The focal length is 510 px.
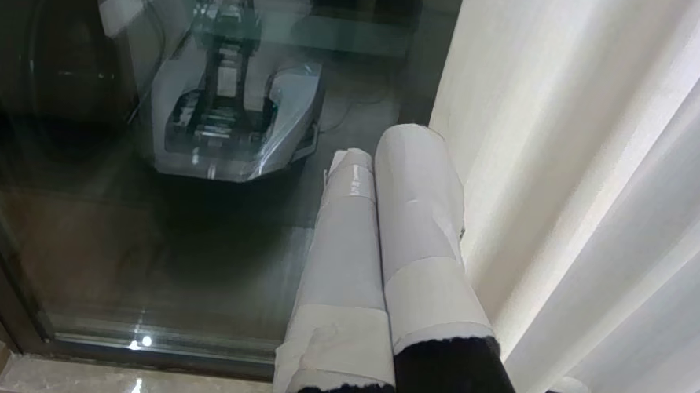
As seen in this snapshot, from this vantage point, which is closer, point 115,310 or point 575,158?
point 575,158

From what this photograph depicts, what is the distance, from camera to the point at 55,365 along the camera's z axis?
45.68 inches

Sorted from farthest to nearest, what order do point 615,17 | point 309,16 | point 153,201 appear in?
point 153,201, point 309,16, point 615,17

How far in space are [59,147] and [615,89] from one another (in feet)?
2.487

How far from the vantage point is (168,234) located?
2.955ft

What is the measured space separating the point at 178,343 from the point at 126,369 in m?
0.140

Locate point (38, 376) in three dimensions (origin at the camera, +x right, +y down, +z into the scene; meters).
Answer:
(-0.731, 0.424, 1.139)

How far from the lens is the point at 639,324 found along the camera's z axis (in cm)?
104.6

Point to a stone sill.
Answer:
(141, 389)

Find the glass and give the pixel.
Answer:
(64, 223)

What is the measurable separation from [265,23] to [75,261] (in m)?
0.658

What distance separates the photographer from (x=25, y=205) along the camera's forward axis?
0.860m

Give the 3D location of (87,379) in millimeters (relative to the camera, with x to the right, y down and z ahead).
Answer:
(-616, 430, 1148)

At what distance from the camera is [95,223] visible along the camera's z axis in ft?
2.917

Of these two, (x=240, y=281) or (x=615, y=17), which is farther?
(x=240, y=281)

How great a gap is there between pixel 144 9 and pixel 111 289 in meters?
0.649

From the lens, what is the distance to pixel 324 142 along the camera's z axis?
0.743 m

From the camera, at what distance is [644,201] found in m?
0.679

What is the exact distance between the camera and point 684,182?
2.132 feet
